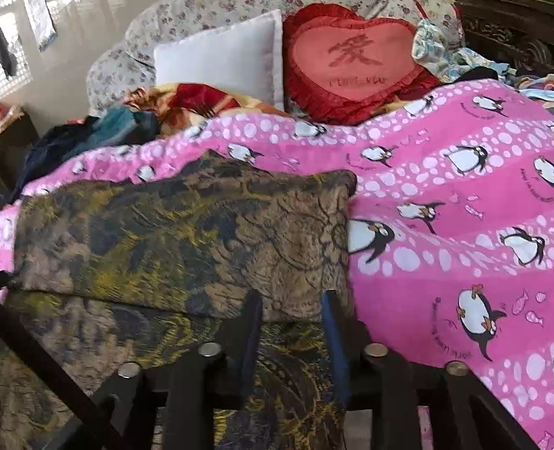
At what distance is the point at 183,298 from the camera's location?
6.70 inches

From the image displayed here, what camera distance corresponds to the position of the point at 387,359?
0.223 ft

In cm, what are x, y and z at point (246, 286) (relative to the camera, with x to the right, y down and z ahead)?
(-1.9, 3.8, 16.4)

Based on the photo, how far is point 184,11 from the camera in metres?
0.606

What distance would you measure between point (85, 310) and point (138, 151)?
35.4 centimetres

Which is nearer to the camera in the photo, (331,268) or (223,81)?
(331,268)

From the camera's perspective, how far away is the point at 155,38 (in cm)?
65.7

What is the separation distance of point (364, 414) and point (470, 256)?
0.444ft

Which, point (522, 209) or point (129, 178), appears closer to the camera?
point (522, 209)

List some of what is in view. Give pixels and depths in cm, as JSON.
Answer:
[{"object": "pink penguin blanket", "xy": [494, 231], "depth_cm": 19.8}, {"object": "red heart cushion", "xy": [353, 59], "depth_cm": 52.0}, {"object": "white pillow", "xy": [225, 55], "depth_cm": 58.3}]

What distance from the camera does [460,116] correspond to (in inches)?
11.02

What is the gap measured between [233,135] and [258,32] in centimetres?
40.7

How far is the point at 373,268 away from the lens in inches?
6.24

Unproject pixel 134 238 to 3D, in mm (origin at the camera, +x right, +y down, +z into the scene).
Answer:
(-111, 10, 189)

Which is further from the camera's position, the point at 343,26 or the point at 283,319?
the point at 343,26

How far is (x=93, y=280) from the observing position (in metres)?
0.186

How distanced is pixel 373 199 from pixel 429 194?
0.202ft

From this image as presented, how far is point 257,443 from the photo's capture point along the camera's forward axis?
4.62 inches
